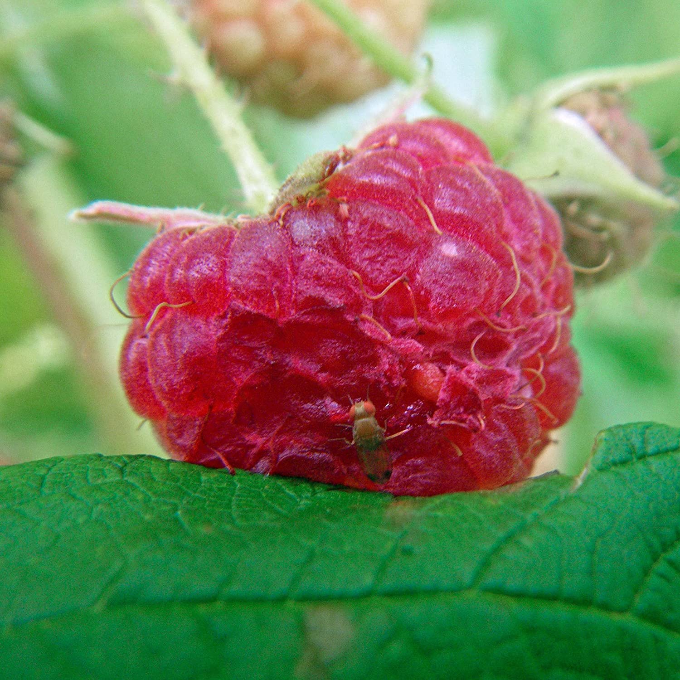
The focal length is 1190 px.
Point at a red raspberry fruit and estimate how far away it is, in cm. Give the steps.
Pixel: (365, 323)
Endpoints: (123, 361), (569, 289)
Apparent size = sqrt((569 - 123)**2 + (361 - 289)**2) = 452 px
Physical size ~ 1.8 cm
Distance from the camera = focal length * physical size / apparent size = 1190 * 1.8 / 452 = 4.7 cm
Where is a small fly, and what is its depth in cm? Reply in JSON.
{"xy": [371, 441], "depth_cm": 4.4}
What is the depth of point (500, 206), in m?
0.049
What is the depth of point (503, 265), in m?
0.048
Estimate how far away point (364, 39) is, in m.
0.067
